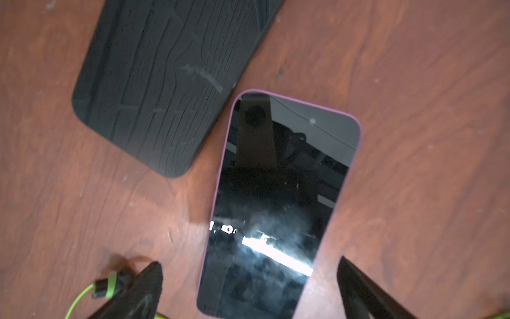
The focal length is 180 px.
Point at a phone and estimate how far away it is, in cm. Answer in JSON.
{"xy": [291, 143], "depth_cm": 10.5}
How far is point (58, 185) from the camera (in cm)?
11.7
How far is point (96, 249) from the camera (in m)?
0.13
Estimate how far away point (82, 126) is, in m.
0.11
